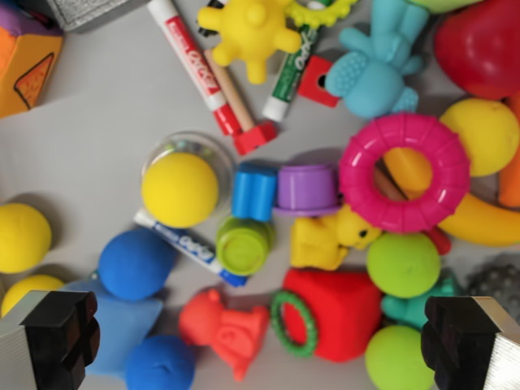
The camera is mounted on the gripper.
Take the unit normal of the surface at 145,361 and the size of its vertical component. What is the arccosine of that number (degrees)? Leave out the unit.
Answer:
54
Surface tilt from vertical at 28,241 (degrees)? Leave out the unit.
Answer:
33
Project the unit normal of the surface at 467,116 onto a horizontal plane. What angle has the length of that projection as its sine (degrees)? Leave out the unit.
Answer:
45
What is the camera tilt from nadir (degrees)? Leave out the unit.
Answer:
18
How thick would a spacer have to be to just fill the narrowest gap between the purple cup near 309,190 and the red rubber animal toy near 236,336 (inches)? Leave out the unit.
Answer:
4
